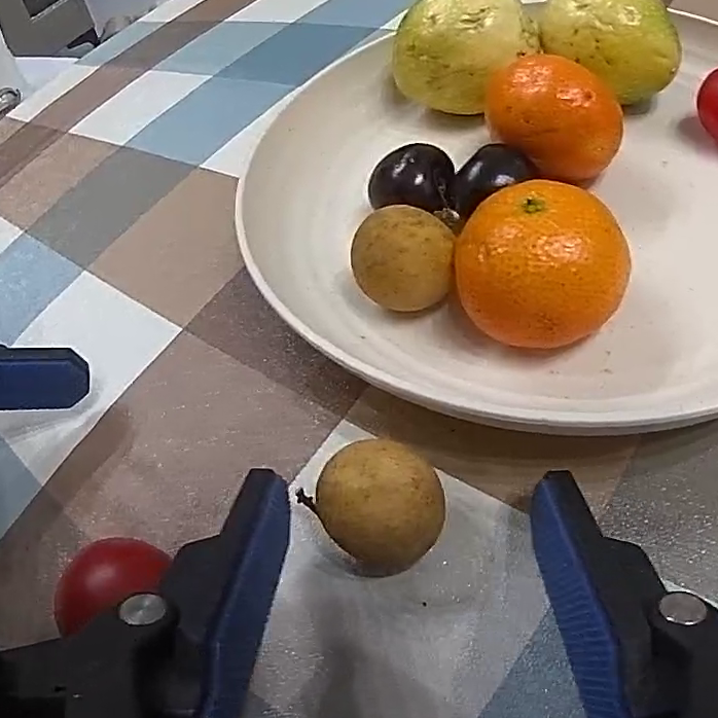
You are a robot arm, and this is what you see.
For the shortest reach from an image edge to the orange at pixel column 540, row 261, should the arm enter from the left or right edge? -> Right
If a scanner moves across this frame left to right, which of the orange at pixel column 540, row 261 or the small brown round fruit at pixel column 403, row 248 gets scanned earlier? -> The small brown round fruit
